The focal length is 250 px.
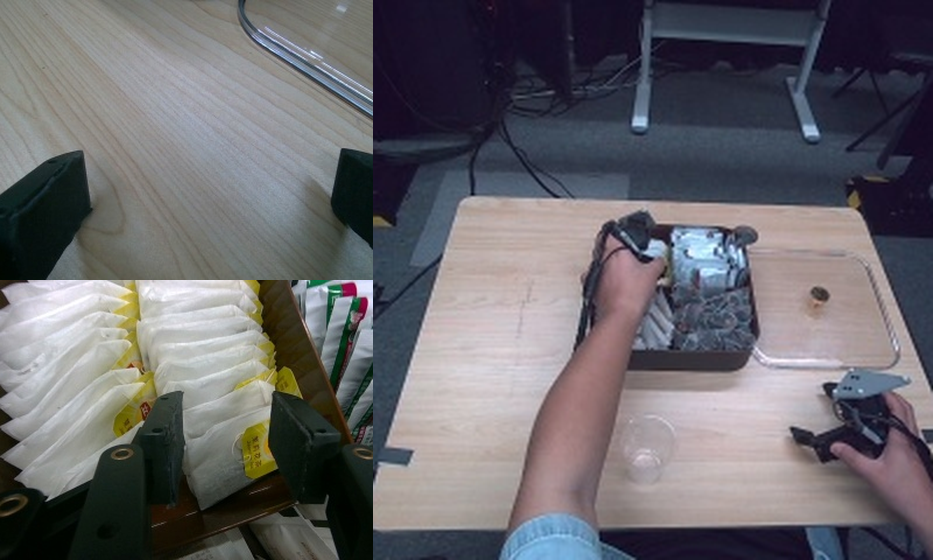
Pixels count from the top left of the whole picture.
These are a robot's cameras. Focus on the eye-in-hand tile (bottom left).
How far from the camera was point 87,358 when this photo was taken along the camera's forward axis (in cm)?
10.6

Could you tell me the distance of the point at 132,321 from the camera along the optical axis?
12.0 cm

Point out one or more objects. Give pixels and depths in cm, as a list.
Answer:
- yellow tag [257, 451]: 11.4 cm

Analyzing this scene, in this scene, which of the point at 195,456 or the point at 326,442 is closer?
the point at 326,442

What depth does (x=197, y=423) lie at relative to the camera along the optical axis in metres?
0.109

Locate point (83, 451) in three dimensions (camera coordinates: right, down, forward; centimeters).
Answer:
(-3.9, 1.2, 10.1)

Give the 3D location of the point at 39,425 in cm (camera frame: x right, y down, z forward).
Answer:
(-5.4, 0.2, 9.9)

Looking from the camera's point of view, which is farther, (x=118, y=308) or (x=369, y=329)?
(x=118, y=308)

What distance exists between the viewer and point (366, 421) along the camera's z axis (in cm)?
11.1

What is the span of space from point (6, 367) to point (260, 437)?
107mm

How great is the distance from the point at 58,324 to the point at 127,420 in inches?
1.90

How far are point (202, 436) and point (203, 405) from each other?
1.4 cm

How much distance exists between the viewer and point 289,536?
89 millimetres

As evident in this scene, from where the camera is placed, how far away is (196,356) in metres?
0.110

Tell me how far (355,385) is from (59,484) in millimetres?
126

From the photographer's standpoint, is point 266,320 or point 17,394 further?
point 266,320

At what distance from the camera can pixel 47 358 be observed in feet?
0.346

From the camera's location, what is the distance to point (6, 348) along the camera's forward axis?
0.105 meters
